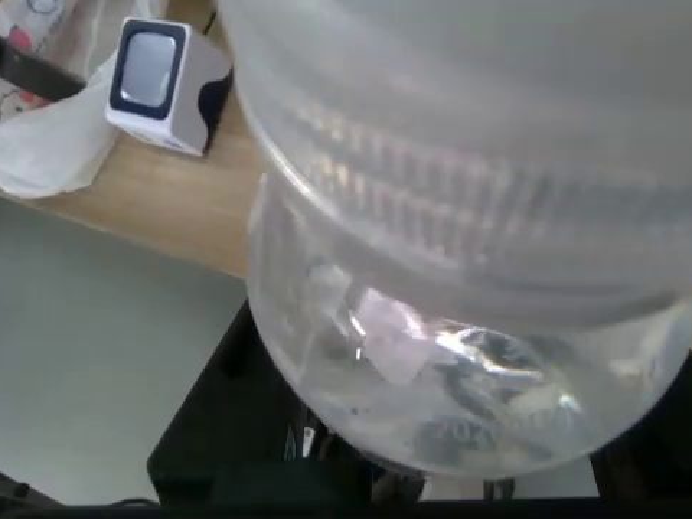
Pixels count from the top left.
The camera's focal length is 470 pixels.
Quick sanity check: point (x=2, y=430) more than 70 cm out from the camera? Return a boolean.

true

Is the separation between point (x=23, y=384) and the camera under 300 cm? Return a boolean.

true

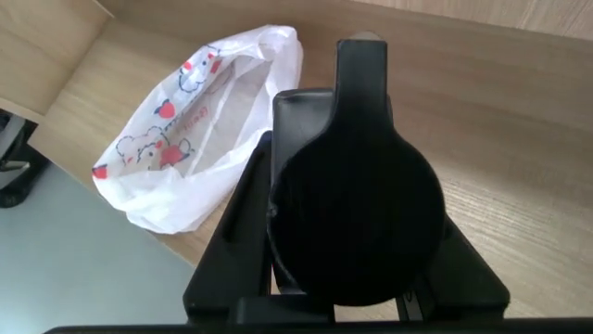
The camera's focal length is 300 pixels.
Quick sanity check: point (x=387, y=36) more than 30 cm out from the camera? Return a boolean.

true

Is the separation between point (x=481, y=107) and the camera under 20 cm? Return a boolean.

false

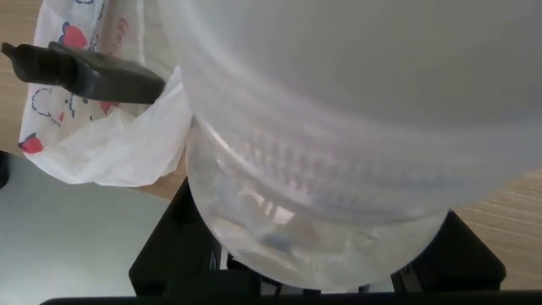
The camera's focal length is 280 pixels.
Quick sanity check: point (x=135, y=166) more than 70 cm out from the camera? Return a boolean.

false

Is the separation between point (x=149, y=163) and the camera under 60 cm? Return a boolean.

true

